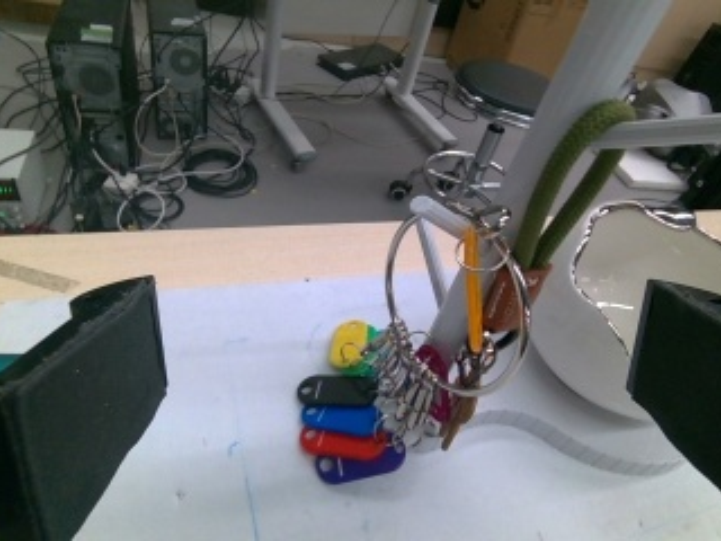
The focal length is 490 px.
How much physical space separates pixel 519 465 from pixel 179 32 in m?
1.436

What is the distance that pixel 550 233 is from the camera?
0.183 m

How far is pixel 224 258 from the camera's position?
0.377 m

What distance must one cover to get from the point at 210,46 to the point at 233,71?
28.7cm

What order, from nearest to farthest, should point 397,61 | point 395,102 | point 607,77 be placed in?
point 607,77, point 395,102, point 397,61

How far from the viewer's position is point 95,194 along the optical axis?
1.255m

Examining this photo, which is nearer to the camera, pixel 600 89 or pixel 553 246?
pixel 600 89

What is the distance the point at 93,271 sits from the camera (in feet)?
1.111

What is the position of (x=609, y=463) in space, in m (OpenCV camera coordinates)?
(0.149, 0.115, 0.294)

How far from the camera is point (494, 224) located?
0.563ft

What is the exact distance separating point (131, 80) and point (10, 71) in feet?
2.193

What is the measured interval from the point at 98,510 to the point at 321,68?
2189mm

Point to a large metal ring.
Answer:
[449, 298]

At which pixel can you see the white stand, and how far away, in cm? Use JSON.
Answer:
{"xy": [591, 77], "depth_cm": 14.8}

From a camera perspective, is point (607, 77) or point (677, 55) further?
point (677, 55)

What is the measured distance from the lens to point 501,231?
171 millimetres

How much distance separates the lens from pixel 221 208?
1368mm

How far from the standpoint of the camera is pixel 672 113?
6.772 ft

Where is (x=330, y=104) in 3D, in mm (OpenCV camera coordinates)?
(-122, -657, 1939)
